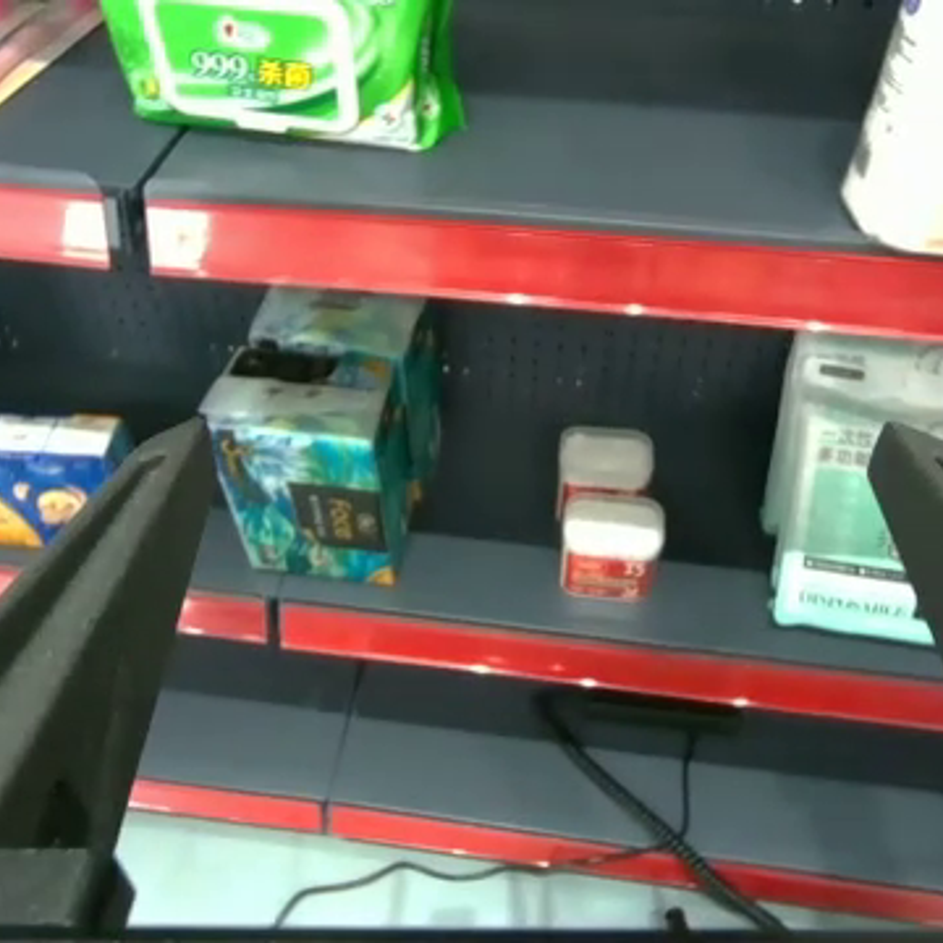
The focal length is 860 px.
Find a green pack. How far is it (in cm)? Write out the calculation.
Pixel: (289, 66)
Edges: (127, 74), (451, 74)
Span in the image = 451 - 127 = 324 px
Physical span ≈ 17.9 cm
Distance = focal length * physical span / span in the image = 860 * 17.9 / 324 = 47.5 cm
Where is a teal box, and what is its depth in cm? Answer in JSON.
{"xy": [302, 409], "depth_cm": 62.1}
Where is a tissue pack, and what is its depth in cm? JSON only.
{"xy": [22, 467], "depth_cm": 67.3}
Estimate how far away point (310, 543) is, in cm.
71.1
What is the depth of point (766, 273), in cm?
43.0
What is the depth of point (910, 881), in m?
0.957
